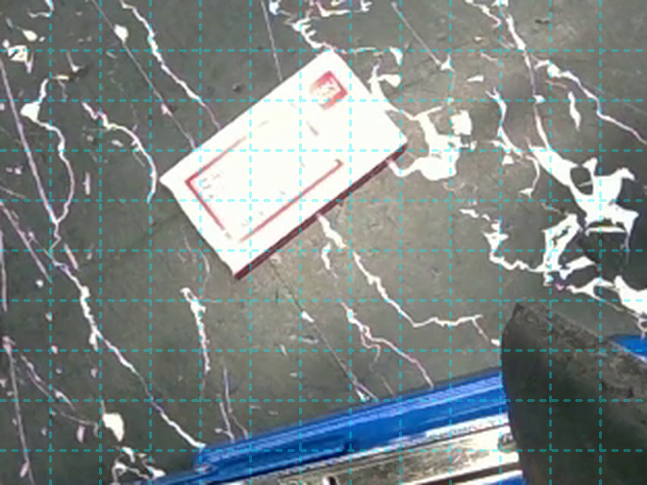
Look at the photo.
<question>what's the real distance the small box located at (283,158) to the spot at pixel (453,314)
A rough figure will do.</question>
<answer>About 7 cm</answer>
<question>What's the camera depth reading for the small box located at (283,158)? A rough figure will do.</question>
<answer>About 28 cm</answer>
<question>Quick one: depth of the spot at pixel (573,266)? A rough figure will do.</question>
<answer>About 29 cm</answer>
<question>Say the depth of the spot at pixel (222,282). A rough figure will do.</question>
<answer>About 29 cm</answer>
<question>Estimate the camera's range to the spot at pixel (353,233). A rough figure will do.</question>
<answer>About 29 cm</answer>
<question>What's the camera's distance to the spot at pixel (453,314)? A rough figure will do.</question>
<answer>About 29 cm</answer>
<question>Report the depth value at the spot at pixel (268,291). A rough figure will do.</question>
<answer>About 29 cm</answer>
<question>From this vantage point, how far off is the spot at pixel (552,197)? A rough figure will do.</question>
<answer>About 29 cm</answer>
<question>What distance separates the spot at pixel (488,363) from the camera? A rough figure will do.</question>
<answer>About 28 cm</answer>
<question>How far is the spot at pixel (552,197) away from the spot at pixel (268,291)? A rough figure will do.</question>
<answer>About 9 cm</answer>
